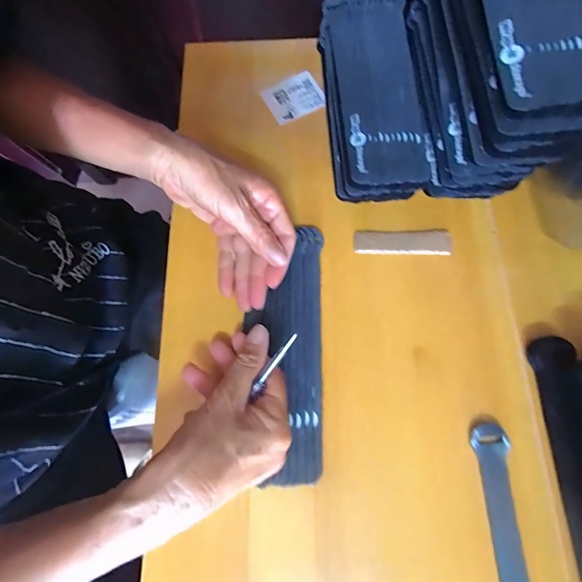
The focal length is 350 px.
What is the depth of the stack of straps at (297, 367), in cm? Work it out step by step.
Endpoints: (299, 226), (297, 486)
True size ≈ 21.7 cm
Apparent size = sqrt((299 - 297)^2 + (486 - 226)^2) = 260 px
Depth = focal length * true size / apparent size = 350 * 21.7 / 260 = 29.2 cm
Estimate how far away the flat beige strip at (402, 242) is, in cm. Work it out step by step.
Endpoints: (353, 242), (451, 242)
True size ≈ 8.9 cm
Apparent size = 451 - 353 = 98 px
Depth = focal length * true size / apparent size = 350 * 8.9 / 98 = 31.8 cm
